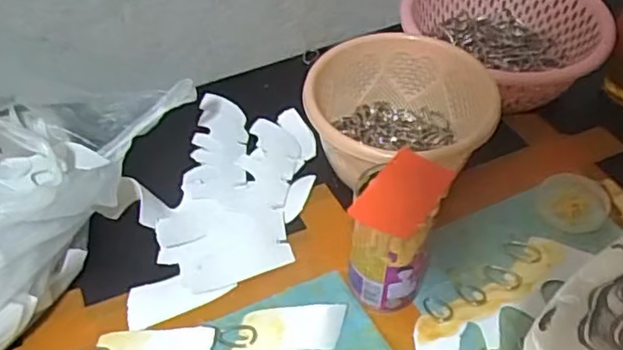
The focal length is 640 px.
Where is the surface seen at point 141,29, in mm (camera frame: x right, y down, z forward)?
(-177, -151, 661)

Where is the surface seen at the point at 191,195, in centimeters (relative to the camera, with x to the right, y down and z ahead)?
(-11.6, 2.0, 61.6)

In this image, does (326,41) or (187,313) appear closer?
(187,313)

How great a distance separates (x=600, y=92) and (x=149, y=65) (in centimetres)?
51.0

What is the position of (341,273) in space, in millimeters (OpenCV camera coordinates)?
(27, 88, 565)

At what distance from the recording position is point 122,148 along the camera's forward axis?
56.6 centimetres

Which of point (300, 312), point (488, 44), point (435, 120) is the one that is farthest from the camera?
point (488, 44)

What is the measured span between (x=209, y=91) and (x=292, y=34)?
12.1cm

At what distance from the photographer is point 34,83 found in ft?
1.960

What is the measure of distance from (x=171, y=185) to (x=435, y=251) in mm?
257

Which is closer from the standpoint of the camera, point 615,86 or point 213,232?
point 213,232

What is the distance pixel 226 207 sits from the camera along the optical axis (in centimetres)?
60.2

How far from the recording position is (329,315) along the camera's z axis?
520 millimetres

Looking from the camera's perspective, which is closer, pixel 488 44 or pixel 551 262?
pixel 551 262

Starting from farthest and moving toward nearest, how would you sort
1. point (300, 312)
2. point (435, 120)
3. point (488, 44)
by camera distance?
point (488, 44) → point (435, 120) → point (300, 312)

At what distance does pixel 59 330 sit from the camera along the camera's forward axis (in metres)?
0.528

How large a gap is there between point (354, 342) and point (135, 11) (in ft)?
1.286

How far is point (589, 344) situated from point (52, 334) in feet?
1.350

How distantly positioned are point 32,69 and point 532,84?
48.7cm

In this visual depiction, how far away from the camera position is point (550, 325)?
317 mm

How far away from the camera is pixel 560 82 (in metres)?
0.643

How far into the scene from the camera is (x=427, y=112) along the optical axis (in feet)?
2.185

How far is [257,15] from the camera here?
708 millimetres
